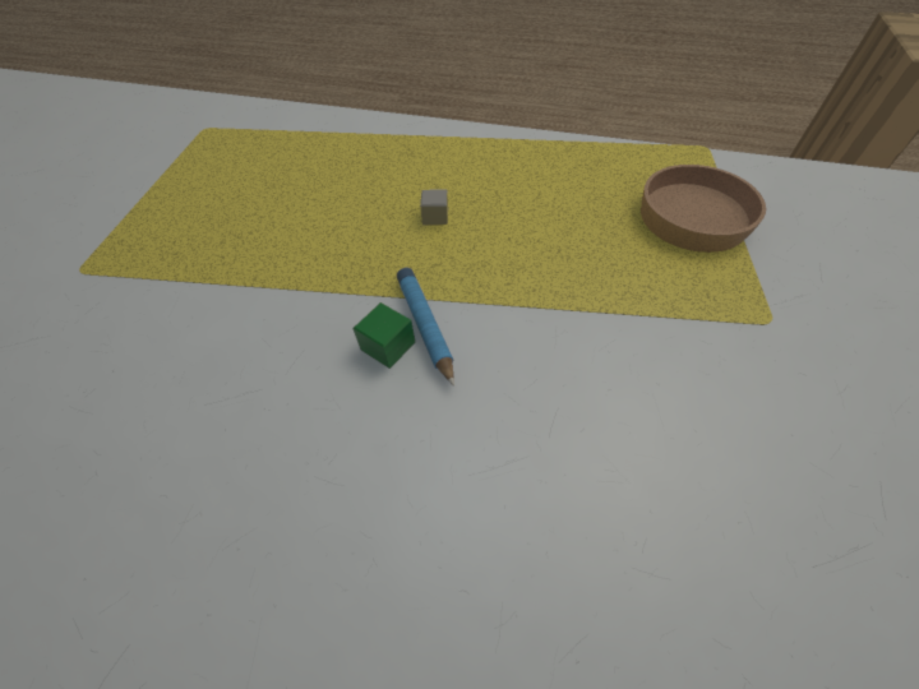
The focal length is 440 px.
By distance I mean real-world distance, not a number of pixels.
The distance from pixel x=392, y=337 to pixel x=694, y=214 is 12 inches.
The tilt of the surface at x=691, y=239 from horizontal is 82°.
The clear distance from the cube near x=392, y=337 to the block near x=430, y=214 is 5 inches.
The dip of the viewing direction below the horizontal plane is 54°.
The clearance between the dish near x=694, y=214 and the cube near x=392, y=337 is 9 inches.
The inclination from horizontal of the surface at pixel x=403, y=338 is 90°.
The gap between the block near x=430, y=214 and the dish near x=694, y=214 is 7 inches.
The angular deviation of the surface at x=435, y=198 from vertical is 88°.
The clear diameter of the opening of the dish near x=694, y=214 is 4 inches.
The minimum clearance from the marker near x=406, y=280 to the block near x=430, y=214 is 3 inches.
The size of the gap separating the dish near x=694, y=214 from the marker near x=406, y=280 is 8 inches.
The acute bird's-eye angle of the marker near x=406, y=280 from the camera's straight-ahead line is 19°.
